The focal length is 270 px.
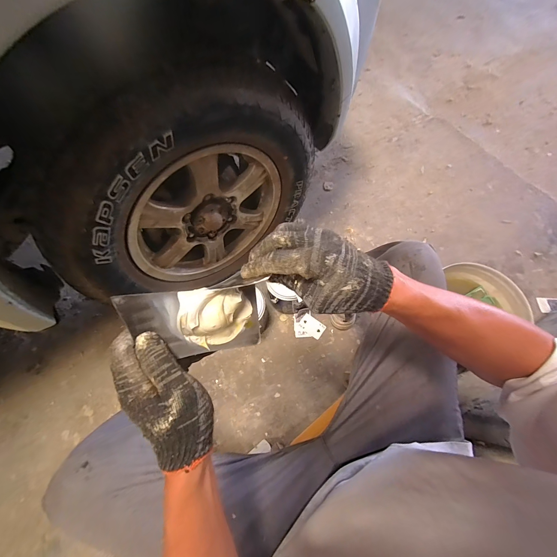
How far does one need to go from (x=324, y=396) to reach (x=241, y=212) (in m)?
0.618

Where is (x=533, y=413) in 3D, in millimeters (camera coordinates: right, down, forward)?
(259, 137, 269)

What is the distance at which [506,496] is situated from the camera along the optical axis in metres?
0.234

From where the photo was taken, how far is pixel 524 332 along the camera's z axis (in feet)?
0.934

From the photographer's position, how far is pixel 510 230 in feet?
3.496

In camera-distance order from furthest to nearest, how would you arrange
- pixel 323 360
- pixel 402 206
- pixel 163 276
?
pixel 402 206
pixel 323 360
pixel 163 276

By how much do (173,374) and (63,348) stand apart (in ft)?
3.172

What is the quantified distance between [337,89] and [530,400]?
0.649 metres

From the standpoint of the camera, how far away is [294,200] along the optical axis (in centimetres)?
82.9

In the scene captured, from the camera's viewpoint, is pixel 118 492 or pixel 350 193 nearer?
pixel 118 492

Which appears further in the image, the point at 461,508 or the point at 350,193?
the point at 350,193

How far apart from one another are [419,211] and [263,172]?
72.9 centimetres

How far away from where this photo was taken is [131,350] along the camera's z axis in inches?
9.45

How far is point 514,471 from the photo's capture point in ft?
0.790

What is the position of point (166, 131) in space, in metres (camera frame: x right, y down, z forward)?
(-0.180, -0.236, 0.431)

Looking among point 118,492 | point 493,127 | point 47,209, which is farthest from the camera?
point 493,127

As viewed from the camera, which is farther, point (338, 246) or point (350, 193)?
point (350, 193)

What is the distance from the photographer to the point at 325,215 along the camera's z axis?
1125 mm

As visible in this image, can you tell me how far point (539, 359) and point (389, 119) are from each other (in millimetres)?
1388

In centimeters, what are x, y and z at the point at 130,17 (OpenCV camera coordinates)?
(-18.6, -32.8, 33.6)

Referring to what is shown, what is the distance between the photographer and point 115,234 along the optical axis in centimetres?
52.9

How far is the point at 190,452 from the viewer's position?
0.777 ft
